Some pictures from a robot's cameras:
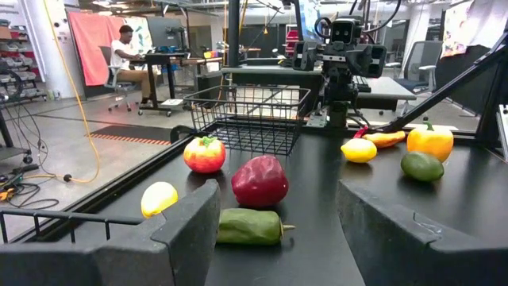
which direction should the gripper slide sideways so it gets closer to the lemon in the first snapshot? left
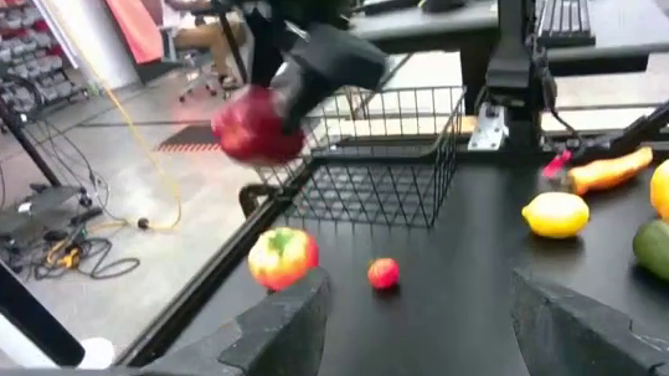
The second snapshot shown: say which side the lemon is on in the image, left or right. right
